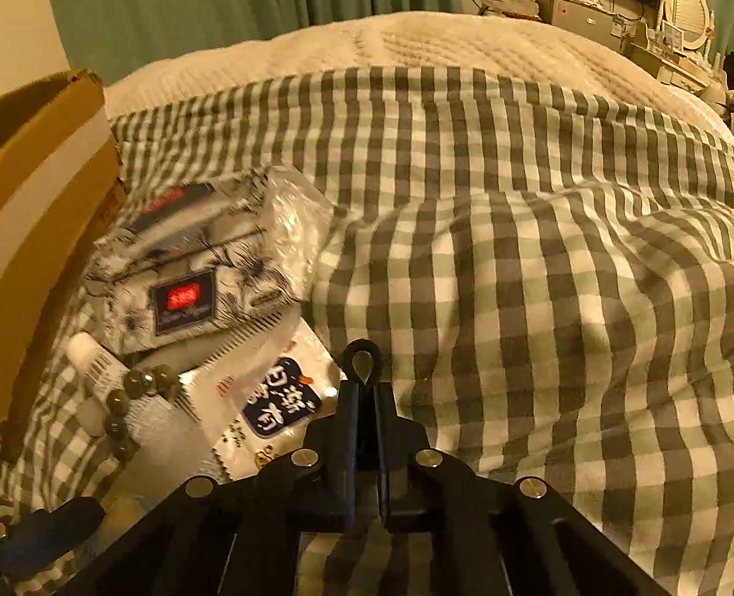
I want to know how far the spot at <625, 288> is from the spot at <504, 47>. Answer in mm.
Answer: 239
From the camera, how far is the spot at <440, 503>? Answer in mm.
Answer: 62
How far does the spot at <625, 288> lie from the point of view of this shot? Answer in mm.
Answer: 93
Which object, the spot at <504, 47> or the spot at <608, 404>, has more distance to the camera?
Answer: spot at <504, 47>
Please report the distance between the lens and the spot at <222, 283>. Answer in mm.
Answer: 142
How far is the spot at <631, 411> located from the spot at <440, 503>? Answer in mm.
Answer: 79
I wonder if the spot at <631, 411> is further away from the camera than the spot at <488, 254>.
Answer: no
